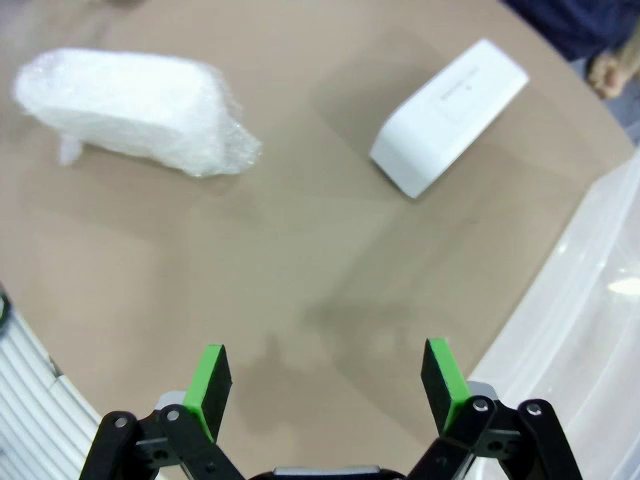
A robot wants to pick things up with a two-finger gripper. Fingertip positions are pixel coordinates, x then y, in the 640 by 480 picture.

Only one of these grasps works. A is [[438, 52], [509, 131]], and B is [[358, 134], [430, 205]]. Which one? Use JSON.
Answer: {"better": "A", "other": "off_balance"}

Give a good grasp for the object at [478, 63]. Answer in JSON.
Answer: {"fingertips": [[418, 81], [484, 145]]}

